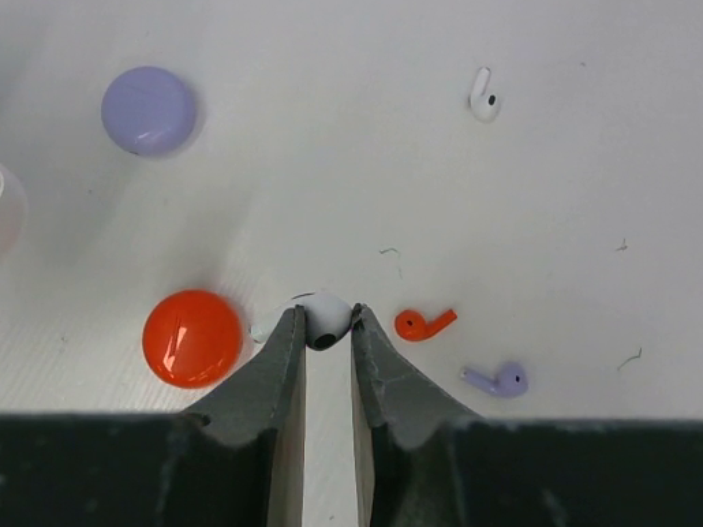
* **point x=415, y=351 camera depth (centimeters):** 27.6
* **measured depth of point x=677, y=253 (centimeters):** 28.7
* **estimated depth of point x=217, y=172 (centimeters):** 29.1
